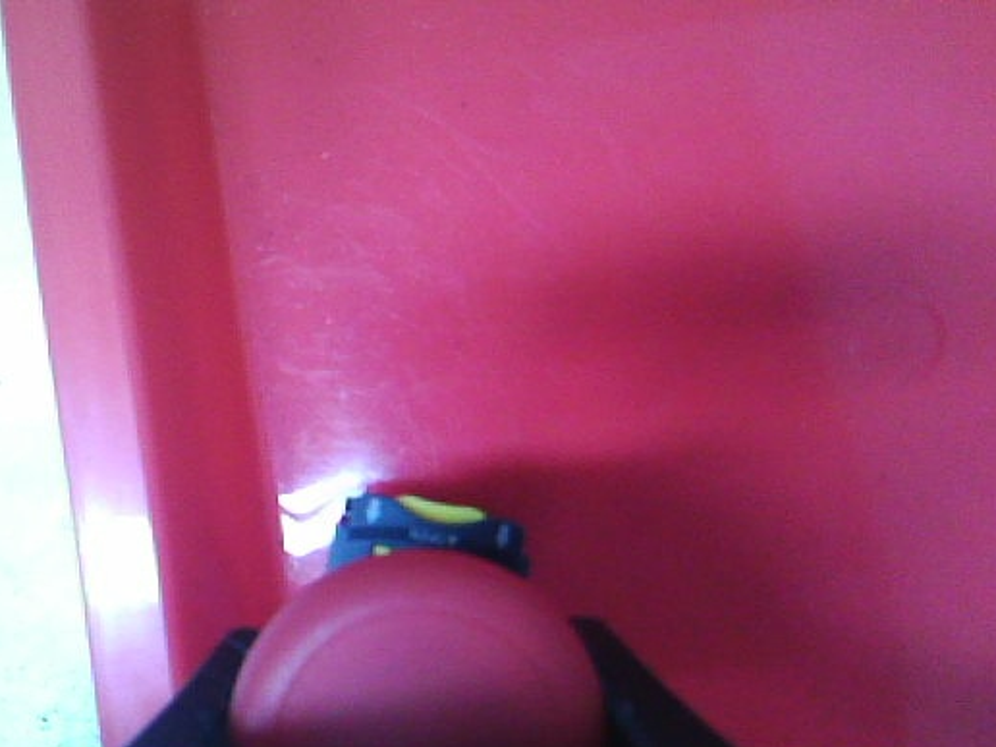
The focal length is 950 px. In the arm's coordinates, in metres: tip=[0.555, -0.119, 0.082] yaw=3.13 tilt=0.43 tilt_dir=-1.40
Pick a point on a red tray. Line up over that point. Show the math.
Red tray: at (661, 280)
Going straight down, the gripper lands at: (433, 701)
Error right in the image ~ 0.038 m
Error up in the image ~ 0.063 m
Image right, in the arm's axes = (cos(yaw), sin(yaw)) = (cos(3.13), sin(3.13)) = (-1.000, 0.012)
Image up, in the arm's axes = (-sin(yaw), cos(yaw)) = (-0.012, -1.000)
Move = error right * image right + error up * image up = 0.038 * (-1.000, 0.012) + 0.063 * (-0.012, -1.000) = (-0.039, -0.063) m
Target = tip + move = (0.555, -0.119) + (-0.039, -0.063) = (0.516, -0.182) m
Length of the move = sqrt((-0.039)**2 + (-0.063)**2) = 0.074 m
Already lined up (within 0.02 m)? 0.074 >= 0.02, so no
